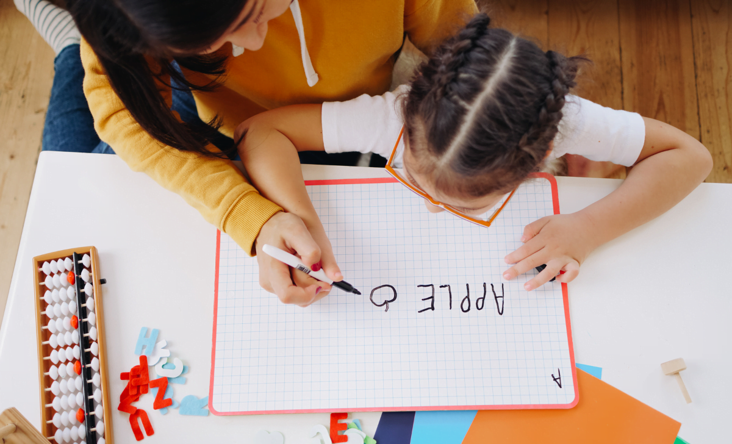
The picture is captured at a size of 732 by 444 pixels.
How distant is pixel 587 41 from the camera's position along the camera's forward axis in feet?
4.33

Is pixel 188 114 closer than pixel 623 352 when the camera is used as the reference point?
No

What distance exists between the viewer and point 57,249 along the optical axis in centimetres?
66

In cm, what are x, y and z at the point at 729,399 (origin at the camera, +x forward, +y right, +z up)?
(57, 47, -23)

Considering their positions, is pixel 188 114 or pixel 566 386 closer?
pixel 566 386

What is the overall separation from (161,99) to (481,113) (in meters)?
0.40

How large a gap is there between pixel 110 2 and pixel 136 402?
492mm

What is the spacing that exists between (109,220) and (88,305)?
0.13 meters

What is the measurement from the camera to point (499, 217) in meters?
0.65

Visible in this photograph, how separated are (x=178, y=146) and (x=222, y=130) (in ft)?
0.74

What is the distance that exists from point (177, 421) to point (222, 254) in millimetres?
232

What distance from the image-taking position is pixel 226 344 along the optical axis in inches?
24.1

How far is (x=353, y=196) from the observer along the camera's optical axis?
67cm

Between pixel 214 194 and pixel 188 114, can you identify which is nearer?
pixel 214 194

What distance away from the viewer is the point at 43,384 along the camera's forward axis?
0.58 m

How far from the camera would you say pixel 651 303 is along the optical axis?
61cm

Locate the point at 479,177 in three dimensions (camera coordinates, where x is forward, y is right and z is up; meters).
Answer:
(0.52, 0.13, 0.05)

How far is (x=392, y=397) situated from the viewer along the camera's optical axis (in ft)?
1.91

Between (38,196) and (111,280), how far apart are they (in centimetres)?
18

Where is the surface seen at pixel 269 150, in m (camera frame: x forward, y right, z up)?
(0.68, -0.15, 0.11)

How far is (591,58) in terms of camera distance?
1.30 m
